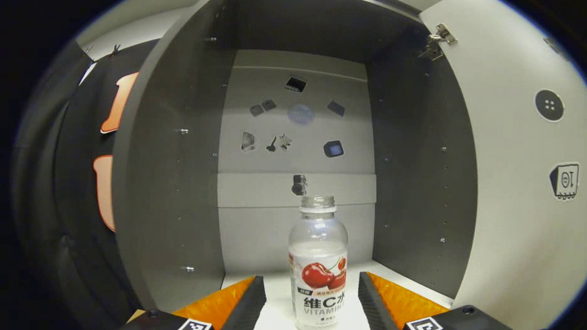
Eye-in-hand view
[request] Tell me how far into the scene the grey cabinet at (x=173, y=165) sits, measured from the camera. (Unit: centimeters)
[reply] around 17.5 cm
[request] How far back is pixel (x=302, y=140) relative to pixel (x=156, y=84), as seen by the camera (centimeters)?
[reply] around 30.4 cm
[request] distance from camera to pixel (x=316, y=149) (centimeters)?
[reply] around 42.5 cm
[request] depth from camera for pixel (x=360, y=318)
(Unit: centimeters)
[reply] around 18.1 cm
[request] What's the z-distance of pixel (x=207, y=68) from the camera (centimeters)?
[reply] around 24.8 cm
